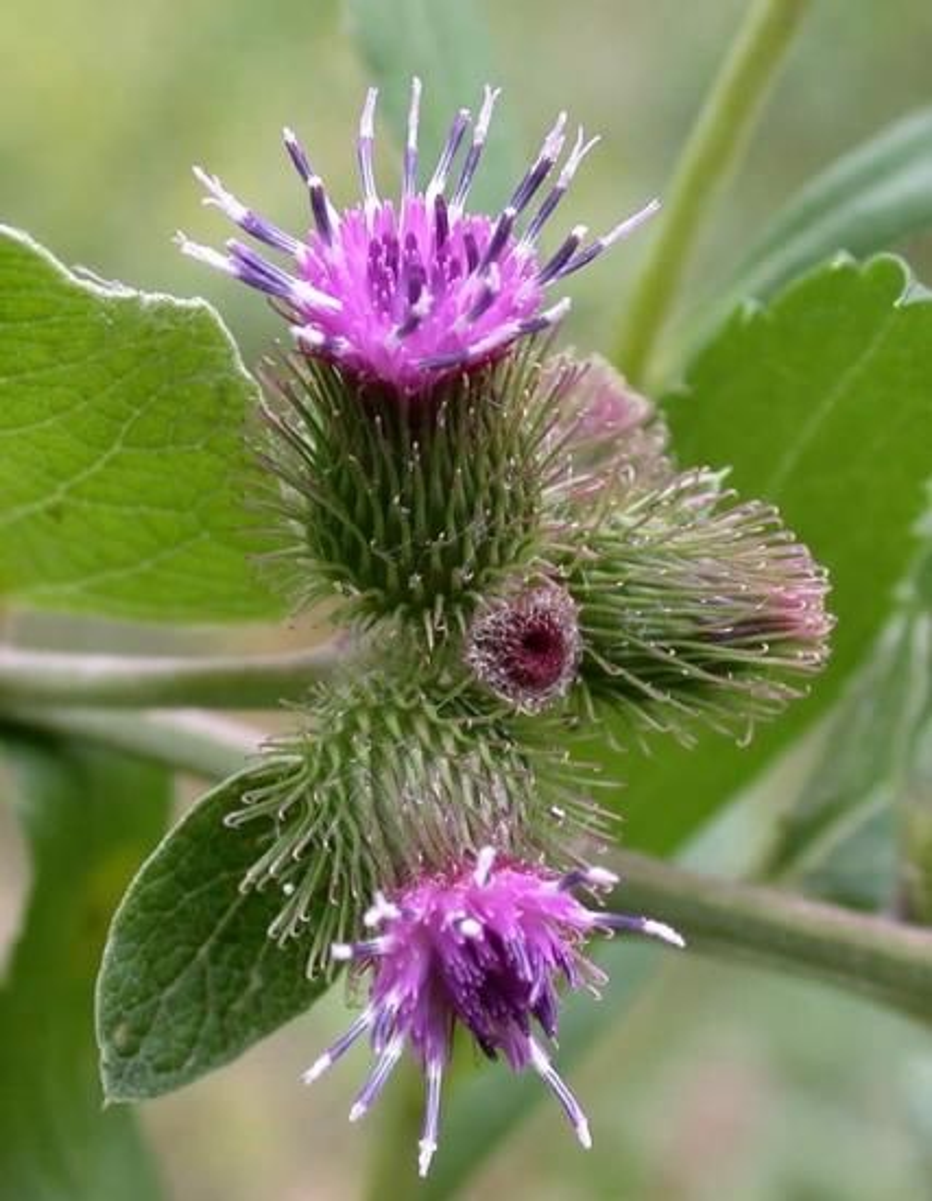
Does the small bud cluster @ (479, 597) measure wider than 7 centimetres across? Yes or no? No.
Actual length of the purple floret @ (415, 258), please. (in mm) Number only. 26
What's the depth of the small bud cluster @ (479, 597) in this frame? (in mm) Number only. 171
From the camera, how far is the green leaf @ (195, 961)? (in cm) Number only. 17.2
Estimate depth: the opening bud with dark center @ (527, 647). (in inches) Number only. 6.6
